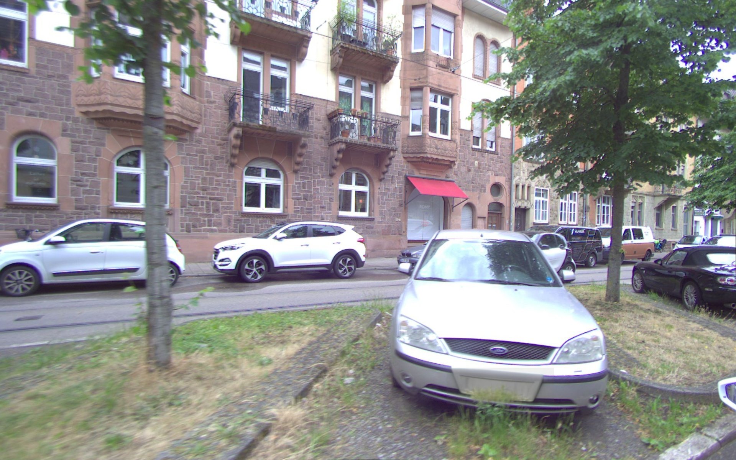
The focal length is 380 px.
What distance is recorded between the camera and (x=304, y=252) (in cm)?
1065

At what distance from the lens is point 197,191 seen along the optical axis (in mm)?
13115

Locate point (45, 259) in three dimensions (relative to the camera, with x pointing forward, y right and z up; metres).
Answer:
(7.58, -6.55, -0.51)

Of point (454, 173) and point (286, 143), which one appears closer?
point (286, 143)

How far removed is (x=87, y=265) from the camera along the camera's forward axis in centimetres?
800

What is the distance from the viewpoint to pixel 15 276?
7.33 meters

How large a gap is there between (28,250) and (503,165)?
2006 centimetres

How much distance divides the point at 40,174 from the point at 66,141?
627cm

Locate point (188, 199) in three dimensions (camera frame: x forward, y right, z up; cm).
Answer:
(1302, -627, 109)

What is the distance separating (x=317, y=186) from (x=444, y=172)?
6.90 metres

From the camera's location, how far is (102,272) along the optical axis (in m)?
8.13

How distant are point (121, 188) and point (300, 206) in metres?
8.07

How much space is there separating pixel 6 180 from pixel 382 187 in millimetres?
12589

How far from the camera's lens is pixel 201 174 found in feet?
43.2

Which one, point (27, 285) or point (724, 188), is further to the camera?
point (724, 188)

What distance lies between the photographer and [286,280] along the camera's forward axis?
9.59 meters

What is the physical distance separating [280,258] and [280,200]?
5.12 metres

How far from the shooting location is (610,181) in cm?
579

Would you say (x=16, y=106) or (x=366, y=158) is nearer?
(x=16, y=106)

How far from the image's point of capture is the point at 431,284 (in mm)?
3503

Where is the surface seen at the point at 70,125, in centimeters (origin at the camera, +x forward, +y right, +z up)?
(1128, -896, 309)

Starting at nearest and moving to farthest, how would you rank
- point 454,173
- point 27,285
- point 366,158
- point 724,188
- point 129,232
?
point 27,285
point 129,232
point 724,188
point 366,158
point 454,173

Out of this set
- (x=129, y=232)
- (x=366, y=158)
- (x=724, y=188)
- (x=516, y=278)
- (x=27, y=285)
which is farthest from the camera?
(x=366, y=158)
